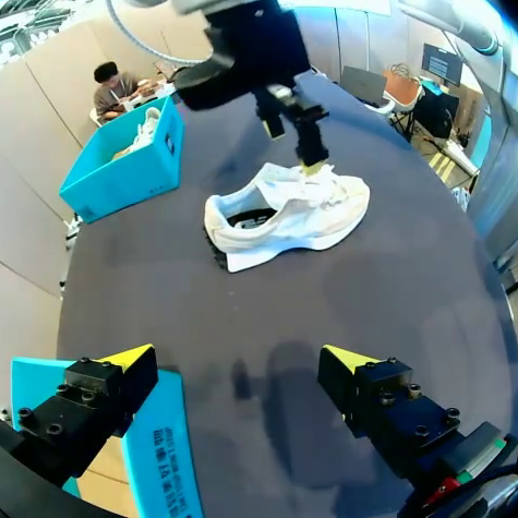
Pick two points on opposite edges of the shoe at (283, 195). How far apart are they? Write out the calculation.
True size ~ 13.1 cm
Opposite edges: (276, 165), (297, 248)
Apparent size = sqrt((297 - 276)**2 + (248 - 165)**2) = 86 px
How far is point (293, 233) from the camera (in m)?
0.326
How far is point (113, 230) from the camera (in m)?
0.507
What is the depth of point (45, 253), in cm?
132.3
